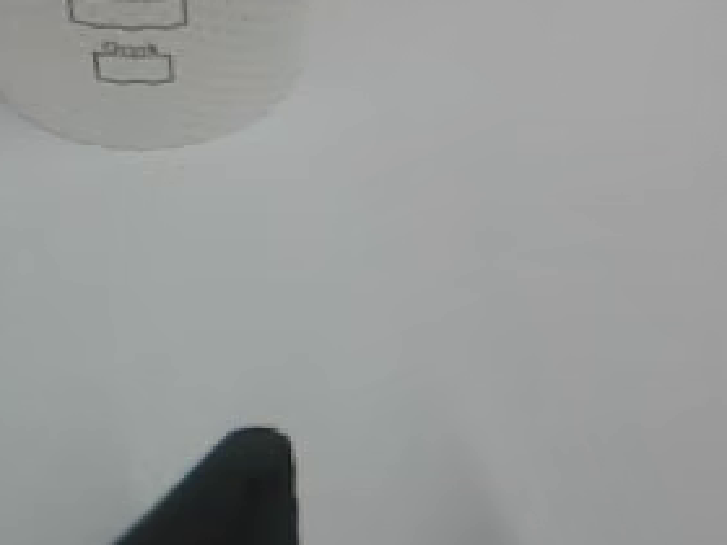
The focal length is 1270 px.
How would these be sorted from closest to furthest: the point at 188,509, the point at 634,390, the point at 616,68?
the point at 188,509 → the point at 634,390 → the point at 616,68

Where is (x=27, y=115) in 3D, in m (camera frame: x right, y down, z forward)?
(-0.059, -0.028, 0.233)

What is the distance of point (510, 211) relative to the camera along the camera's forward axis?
225 mm

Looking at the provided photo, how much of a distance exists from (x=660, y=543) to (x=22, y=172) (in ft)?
0.402

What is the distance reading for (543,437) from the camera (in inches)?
7.71

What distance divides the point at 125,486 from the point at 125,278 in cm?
3.8

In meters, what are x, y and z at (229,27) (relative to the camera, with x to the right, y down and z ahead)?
(-0.022, -0.041, 0.214)

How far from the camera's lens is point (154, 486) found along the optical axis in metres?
0.189

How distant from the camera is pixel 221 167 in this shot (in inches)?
9.06

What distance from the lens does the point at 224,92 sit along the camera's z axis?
0.227 meters

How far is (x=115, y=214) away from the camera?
0.221 metres

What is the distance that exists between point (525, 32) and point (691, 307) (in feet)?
0.243

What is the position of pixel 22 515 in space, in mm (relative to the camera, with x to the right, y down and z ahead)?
(-46, 33, 185)

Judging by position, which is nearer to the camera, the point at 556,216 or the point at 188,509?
the point at 188,509

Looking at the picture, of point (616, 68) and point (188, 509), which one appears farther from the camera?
point (616, 68)

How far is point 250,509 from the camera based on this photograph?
0.108m

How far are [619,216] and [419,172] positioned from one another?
37 millimetres

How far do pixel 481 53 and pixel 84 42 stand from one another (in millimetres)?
80

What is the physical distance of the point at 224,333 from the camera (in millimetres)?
206

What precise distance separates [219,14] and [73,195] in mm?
41

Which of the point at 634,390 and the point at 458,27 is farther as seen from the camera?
the point at 458,27

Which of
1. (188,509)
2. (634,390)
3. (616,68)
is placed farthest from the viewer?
(616,68)

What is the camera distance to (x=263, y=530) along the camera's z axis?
0.361 ft
